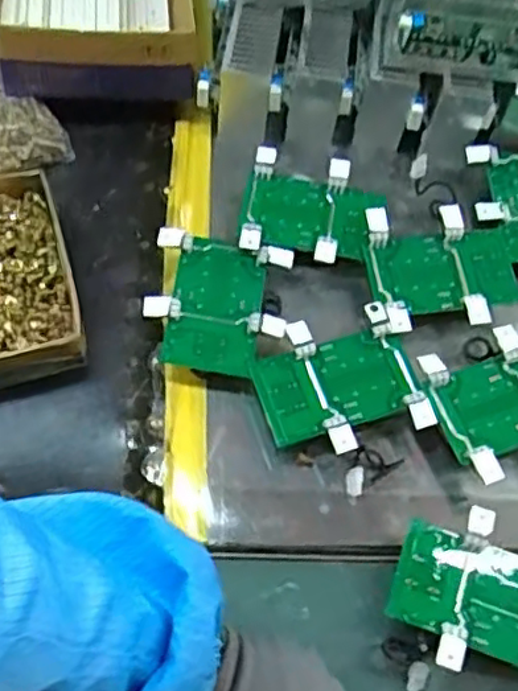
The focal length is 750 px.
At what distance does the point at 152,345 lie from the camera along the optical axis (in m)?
0.605

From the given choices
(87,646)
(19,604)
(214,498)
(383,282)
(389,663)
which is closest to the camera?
(19,604)

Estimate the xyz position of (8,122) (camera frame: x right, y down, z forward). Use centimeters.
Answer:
(-21.9, -19.5, 66.1)

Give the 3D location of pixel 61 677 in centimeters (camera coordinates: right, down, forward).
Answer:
(-8.6, 14.4, 31.4)

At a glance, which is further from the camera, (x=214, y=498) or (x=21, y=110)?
(x=21, y=110)

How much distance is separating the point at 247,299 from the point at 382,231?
0.127 m

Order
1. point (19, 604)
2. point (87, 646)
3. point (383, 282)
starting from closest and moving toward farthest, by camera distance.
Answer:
point (19, 604)
point (87, 646)
point (383, 282)

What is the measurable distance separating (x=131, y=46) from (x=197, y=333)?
0.253m

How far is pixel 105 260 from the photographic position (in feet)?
2.114

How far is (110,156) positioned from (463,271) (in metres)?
0.326

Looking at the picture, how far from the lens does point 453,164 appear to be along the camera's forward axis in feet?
2.349

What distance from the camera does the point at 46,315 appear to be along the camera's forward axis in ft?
1.930

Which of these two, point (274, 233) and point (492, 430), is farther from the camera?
point (274, 233)

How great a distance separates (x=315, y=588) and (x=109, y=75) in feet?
1.521

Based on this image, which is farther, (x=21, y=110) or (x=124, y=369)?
(x=21, y=110)

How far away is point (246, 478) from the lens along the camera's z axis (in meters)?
0.561

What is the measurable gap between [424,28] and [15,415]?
440mm

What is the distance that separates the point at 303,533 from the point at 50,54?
44.2 cm

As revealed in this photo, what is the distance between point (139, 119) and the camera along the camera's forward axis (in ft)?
2.336

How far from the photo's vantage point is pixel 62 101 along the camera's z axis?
2.256 ft

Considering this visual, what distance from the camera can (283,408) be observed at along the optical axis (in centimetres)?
56.3

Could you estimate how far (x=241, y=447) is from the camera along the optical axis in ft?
1.877

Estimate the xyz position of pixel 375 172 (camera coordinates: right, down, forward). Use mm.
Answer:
(107, -158, 716)
